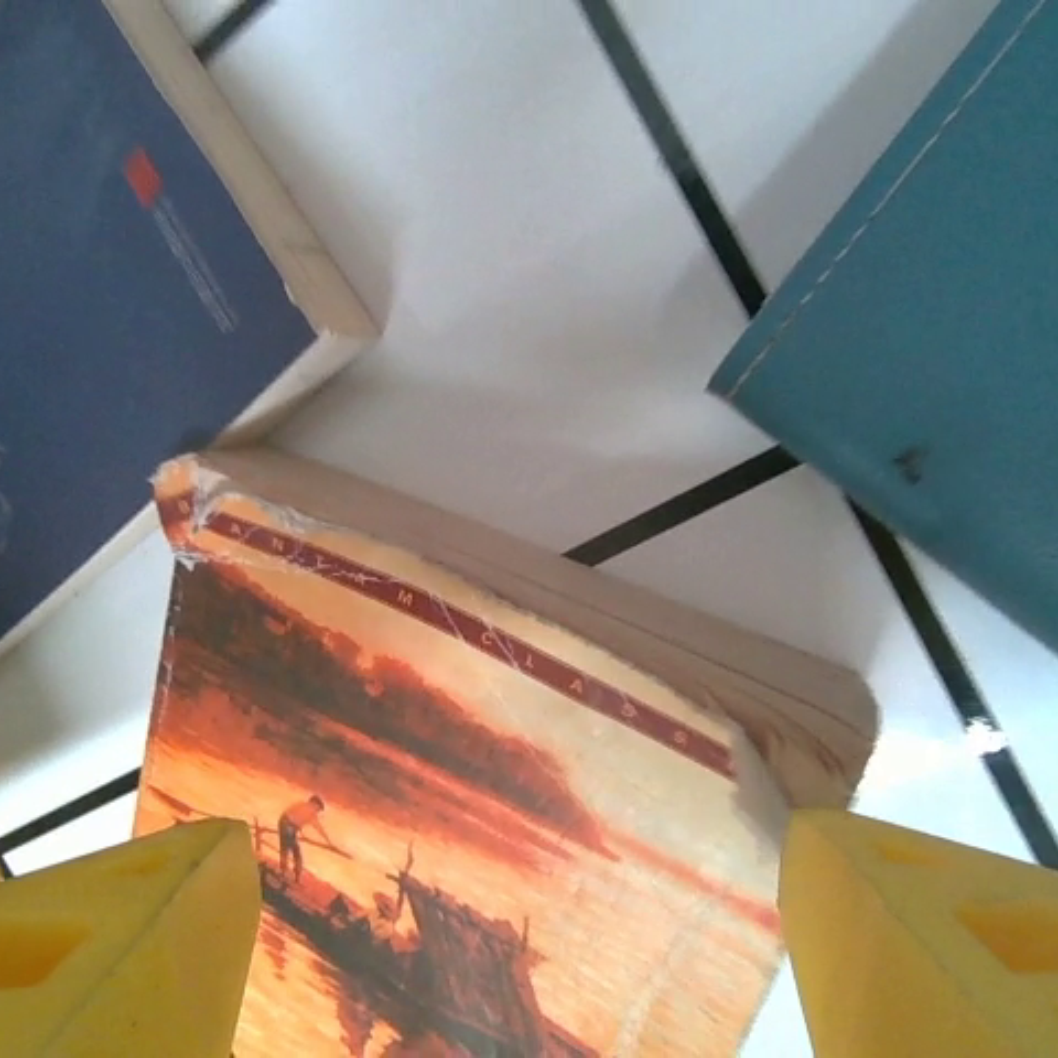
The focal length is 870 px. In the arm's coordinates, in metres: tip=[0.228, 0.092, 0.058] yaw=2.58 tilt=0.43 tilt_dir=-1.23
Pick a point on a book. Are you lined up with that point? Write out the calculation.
Book: at (65, 285)
Spot straight below the gripper: (579, 759)
Error right in the image ≈ -0.090 m
Error up in the image ≈ 0.066 m
Image right, in the arm's axes = (cos(yaw), sin(yaw)) = (cos(2.58), sin(2.58)) = (-0.846, 0.533)
Image up, in the arm's axes = (-sin(yaw), cos(yaw)) = (-0.533, -0.846)
Move = error right × image right + error up × image up = -0.090 × (-0.846, 0.533) + 0.066 × (-0.533, -0.846) = (0.041, -0.104) m
Target = tip + move = (0.228, 0.092) + (0.041, -0.104) = (0.269, -0.012) m
Distance to move = √(0.041² + (-0.104)²) = 0.112 m
Lined up (within 0.02 m)? 0.112 ≥ 0.02, so no
